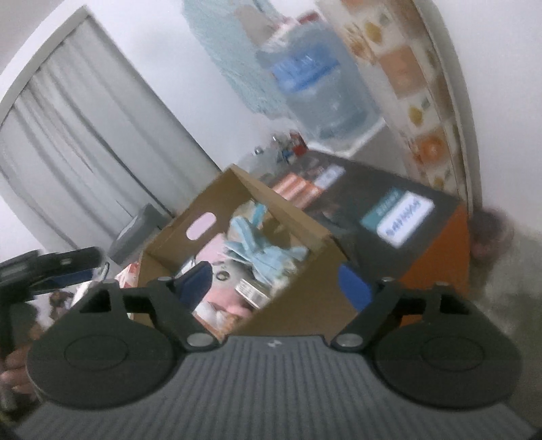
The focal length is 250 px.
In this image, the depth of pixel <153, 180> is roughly 244 cm.
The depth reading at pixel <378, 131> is 77 cm.
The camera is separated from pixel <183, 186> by 256 cm.
